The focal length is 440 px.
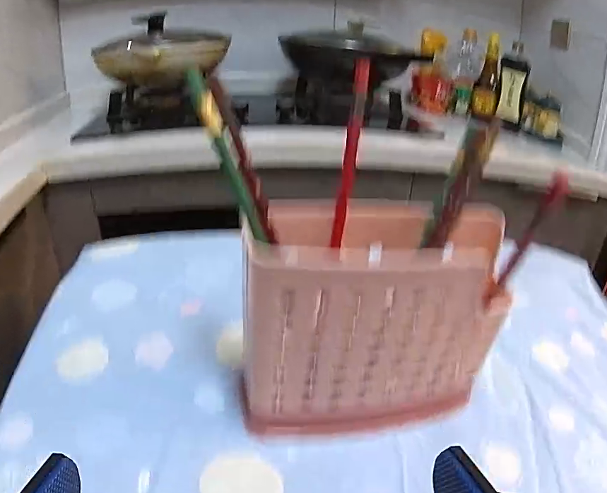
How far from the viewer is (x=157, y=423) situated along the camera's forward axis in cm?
27.9

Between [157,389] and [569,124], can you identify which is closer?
[157,389]

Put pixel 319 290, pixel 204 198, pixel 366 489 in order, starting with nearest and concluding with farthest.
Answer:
1. pixel 319 290
2. pixel 366 489
3. pixel 204 198

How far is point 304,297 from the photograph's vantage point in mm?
227

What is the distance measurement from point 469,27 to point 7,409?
1.51m

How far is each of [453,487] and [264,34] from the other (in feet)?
4.16

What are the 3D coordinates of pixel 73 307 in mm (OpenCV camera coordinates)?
(-228, 55, 388)

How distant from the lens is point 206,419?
0.29 metres

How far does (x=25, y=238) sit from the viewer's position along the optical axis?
591mm

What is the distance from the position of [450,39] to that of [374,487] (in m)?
1.37

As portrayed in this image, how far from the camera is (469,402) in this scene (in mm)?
325

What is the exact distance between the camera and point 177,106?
93.3cm

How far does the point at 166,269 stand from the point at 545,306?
0.45 meters

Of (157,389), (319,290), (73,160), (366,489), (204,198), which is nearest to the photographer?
(319,290)

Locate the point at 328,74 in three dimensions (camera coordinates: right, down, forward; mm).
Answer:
(63, -392, 934)

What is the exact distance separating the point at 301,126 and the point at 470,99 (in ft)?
2.06

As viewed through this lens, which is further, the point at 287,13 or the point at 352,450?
the point at 287,13

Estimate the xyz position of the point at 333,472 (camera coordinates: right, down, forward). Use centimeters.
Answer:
(2.3, 14.8, 25.9)

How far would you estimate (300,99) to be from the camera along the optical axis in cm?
104.7

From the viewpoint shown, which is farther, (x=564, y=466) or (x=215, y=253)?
(x=215, y=253)

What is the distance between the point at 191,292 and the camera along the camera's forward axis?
16.69 inches

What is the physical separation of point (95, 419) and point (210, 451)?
9.1cm

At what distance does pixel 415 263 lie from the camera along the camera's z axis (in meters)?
0.23
